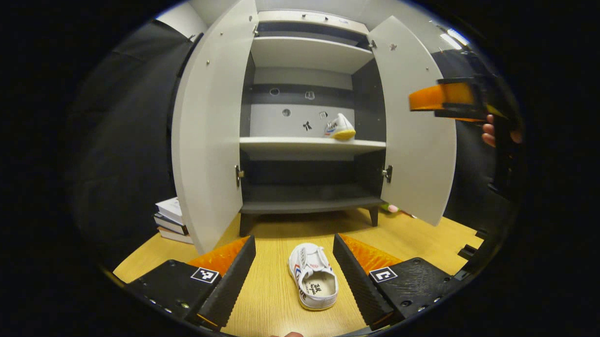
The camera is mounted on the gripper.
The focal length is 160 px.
[INFO] the spot at pixel [268, 119] distance from lens (cm): 60.5
[INFO] estimated depth of the spot at pixel [175, 224] (cm): 33.3
[INFO] lens-to-spot at pixel [332, 194] distance (cm): 50.9
[INFO] farther from viewpoint the spot at pixel [212, 76] vs the spot at pixel [265, 190]: spot at pixel [265, 190]
[INFO] nearer of the spot at pixel [261, 56] and the spot at pixel [199, 172]: spot at pixel [199, 172]
[INFO] 3D distance between the spot at pixel [212, 76] and the spot at pixel [265, 190] (cm): 44.7
